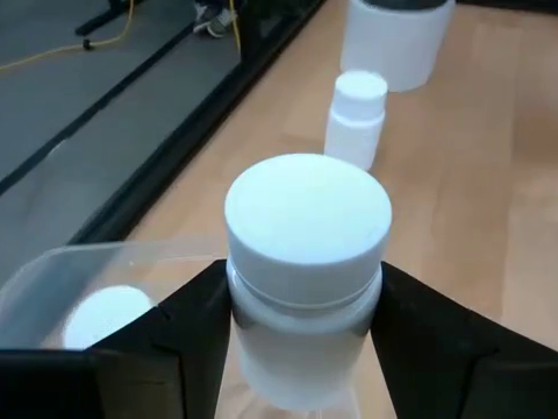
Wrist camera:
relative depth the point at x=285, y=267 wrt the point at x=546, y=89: -311 mm
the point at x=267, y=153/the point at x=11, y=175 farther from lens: the point at x=11, y=175
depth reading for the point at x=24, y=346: 138 mm
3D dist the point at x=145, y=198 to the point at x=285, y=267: 221 mm
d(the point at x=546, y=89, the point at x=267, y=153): 285 mm
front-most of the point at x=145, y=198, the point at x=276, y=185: the point at x=276, y=185
